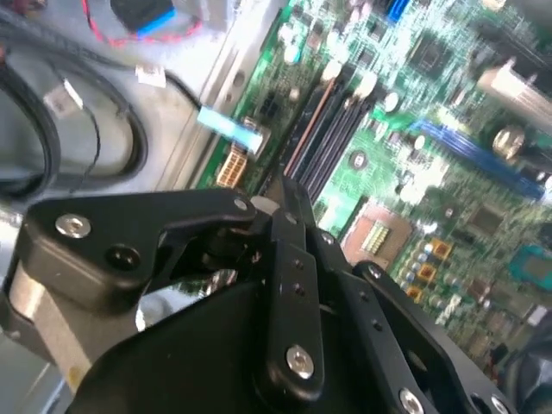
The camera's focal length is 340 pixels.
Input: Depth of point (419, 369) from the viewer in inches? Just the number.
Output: 3.6
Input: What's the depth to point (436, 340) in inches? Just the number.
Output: 3.6
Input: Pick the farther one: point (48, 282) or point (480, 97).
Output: point (480, 97)
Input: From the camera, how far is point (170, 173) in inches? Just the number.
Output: 8.2
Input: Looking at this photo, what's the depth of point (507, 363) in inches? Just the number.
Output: 9.0
